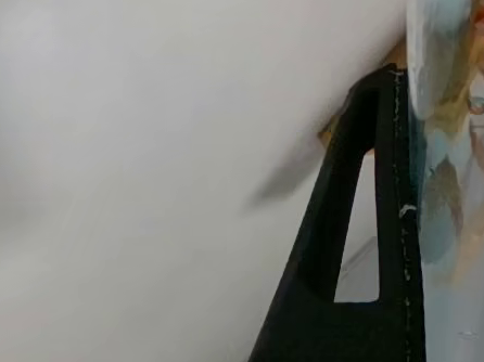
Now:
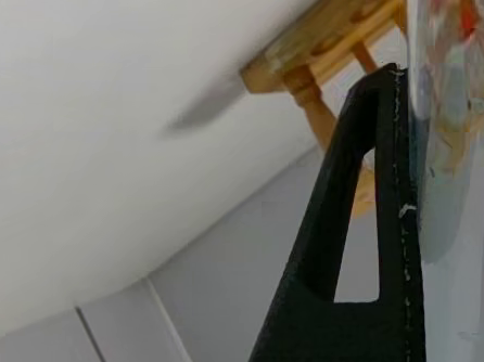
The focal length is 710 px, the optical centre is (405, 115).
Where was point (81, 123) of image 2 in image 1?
[164, 200]
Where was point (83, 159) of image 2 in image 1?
[169, 240]
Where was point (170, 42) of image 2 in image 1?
[245, 108]
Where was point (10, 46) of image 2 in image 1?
[85, 122]
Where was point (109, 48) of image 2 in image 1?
[184, 118]
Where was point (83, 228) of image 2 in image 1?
[175, 313]
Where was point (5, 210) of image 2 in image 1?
[97, 299]
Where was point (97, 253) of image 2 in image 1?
[192, 338]
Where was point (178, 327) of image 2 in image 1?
out of view
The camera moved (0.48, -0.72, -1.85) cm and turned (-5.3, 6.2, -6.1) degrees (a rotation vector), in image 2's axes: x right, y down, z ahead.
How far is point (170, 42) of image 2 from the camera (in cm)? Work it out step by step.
Match in image 1: (245, 108)
Lens distortion: small
Corrected for the turn = (245, 108) rotated by (5.3, -6.2, 6.1) degrees = (166, 19)
Parallax in y = 19 - 42 = -23 px
Pixels from centre = 19 - 115 = -96 px
Depth = (focal length · move down - pixels from centre · move ahead) / parallax = (710 · (-0.72) - (-96) · (-1.85)) / (-23) = (-511.2 - 177.6) / (-23) = -688.8 / (-23) = 29.9 cm
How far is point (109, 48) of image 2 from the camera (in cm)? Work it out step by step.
Match in image 1: (184, 118)
Lens distortion: small
Corrected for the turn = (184, 118) rotated by (5.3, -6.2, 6.1) degrees = (100, 22)
Parallax in y = 22 - 48 = -26 px
Pixels from centre = 22 - 115 = -93 px
Depth = (focal length · move down - pixels from centre · move ahead) / parallax = (710 · (-0.72) - (-93) · (-1.85)) / (-26) = (-511.2 - 172.05) / (-26) = -683.25 / (-26) = 26.3 cm
